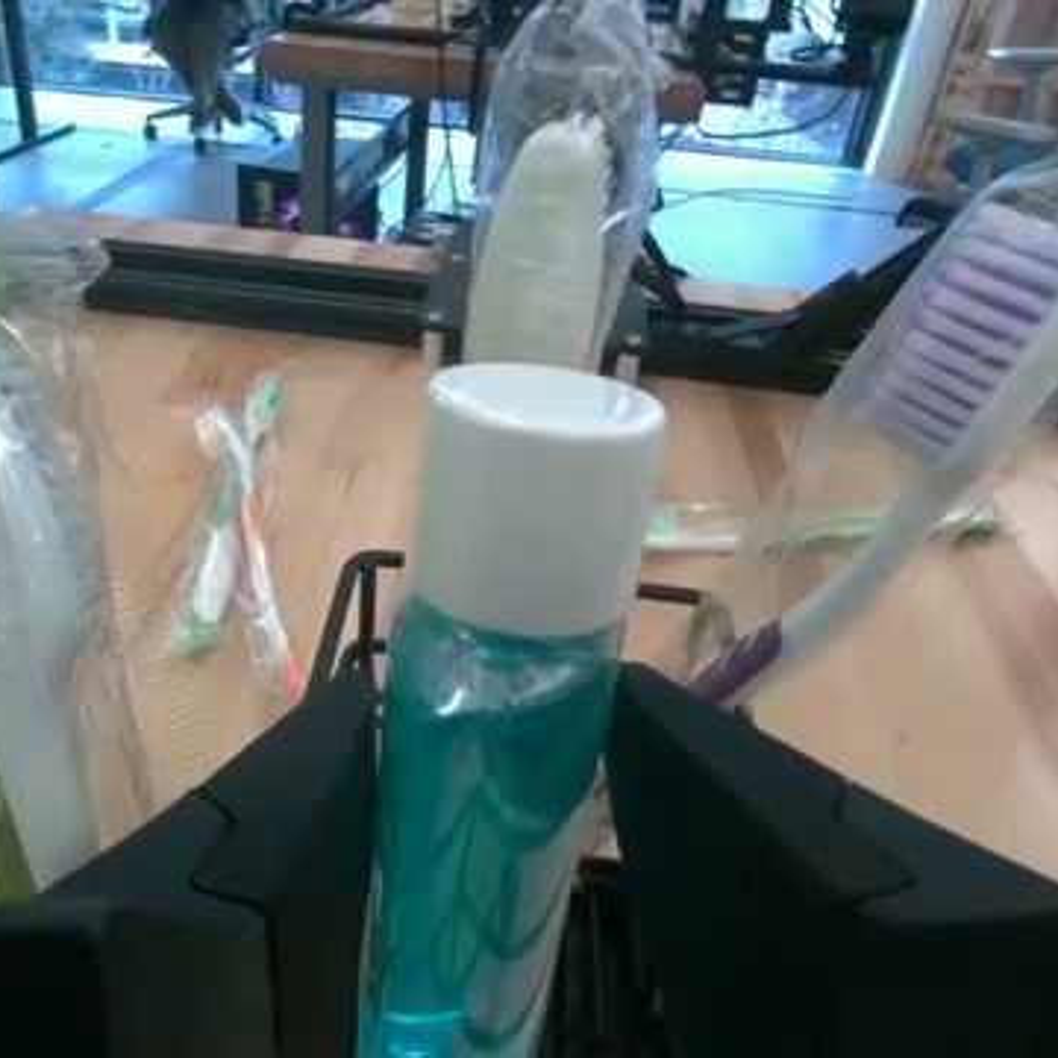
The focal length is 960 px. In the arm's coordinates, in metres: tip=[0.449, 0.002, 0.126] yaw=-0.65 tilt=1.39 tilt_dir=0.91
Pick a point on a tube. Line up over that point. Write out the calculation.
Tube: pixel (492, 706)
Where the gripper would land: (499, 704)
Gap right in the image ≈ -0.003 m
Gap up in the image ≈ -0.016 m
Image right, in the arm's axes = (cos(yaw), sin(yaw)) = (cos(-0.65), sin(-0.65)) = (0.796, -0.605)
Image up, in the arm's axes = (-sin(yaw), cos(yaw)) = (0.605, 0.796)
Move = gap right × image right + gap up × image up = -0.003 × (0.796, -0.605) + (-0.016) × (0.605, 0.796) = (-0.012, -0.011) m
Goal = tip + move = (0.449, 0.002) + (-0.012, -0.011) = (0.437, -0.009) m
Distance to move = √((-0.012)² + (-0.011)²) = 0.016 m
Lined up before the move (within 0.02 m)? 0.016 < 0.02, so yes
